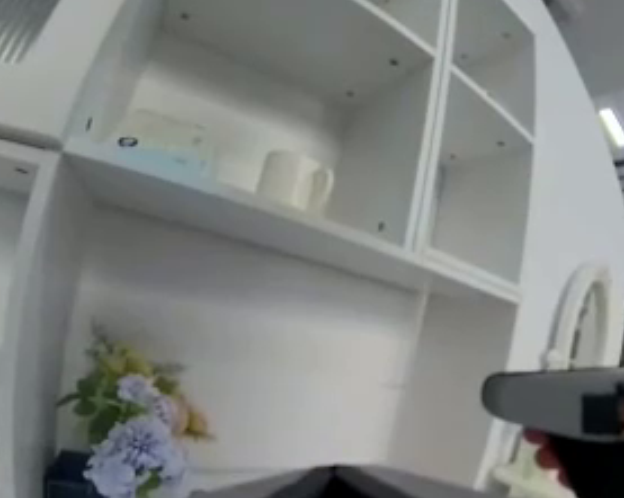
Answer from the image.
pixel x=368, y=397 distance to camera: 30.6 inches.
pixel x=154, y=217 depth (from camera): 22.3 inches.
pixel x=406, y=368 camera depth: 32.9 inches.
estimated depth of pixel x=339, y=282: 29.5 inches.
